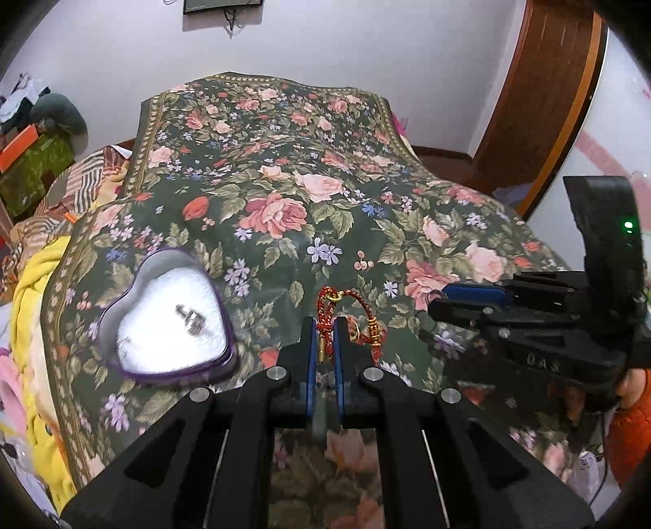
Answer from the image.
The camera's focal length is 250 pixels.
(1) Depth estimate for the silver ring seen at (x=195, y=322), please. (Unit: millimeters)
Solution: 141 mm.
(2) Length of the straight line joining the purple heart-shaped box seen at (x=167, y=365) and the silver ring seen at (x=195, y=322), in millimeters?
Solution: 34 mm.
